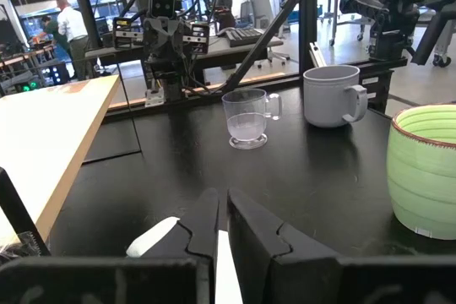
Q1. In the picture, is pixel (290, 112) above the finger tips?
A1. yes

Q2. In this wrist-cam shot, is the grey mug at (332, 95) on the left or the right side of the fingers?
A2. right

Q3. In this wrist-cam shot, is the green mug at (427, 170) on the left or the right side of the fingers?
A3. right

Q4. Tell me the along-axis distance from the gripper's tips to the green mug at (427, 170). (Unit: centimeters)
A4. 10.1 centimeters

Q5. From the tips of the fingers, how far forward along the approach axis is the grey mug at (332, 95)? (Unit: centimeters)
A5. 34.5 centimeters

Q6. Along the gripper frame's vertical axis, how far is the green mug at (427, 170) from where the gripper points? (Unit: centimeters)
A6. down: 2.9 centimeters

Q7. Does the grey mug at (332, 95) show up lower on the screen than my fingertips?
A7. no

